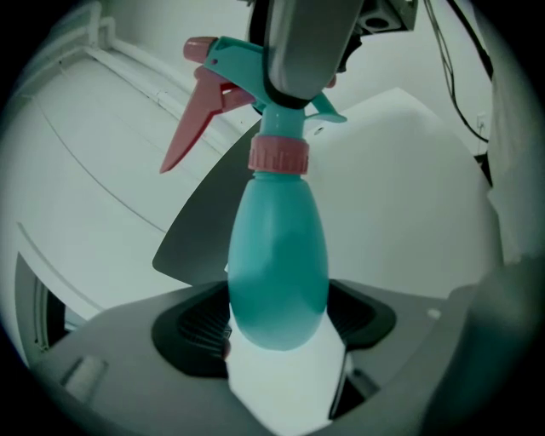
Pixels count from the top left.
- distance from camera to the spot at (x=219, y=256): 357 millimetres
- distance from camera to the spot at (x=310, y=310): 60 millimetres
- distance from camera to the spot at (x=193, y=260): 310 millimetres
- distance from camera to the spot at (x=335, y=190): 299 millimetres
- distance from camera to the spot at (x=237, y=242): 64 millimetres
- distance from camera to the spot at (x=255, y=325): 62 millimetres
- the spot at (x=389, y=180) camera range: 200 millimetres
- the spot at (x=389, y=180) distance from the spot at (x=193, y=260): 501 millimetres
